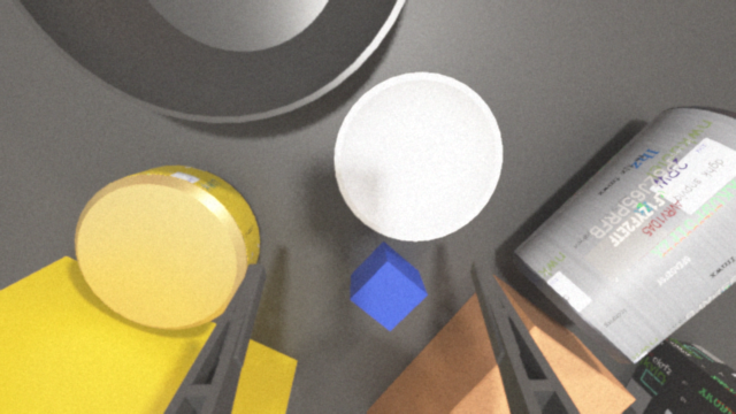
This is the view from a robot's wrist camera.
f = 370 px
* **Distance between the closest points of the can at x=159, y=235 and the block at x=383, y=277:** 5.6cm
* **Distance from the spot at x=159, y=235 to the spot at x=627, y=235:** 21.5cm
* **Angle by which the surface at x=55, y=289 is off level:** 90°
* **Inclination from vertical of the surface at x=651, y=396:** 0°
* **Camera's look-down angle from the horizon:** 74°
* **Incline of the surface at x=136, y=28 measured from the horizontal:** 40°
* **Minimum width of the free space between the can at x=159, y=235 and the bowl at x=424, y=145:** 5.3cm
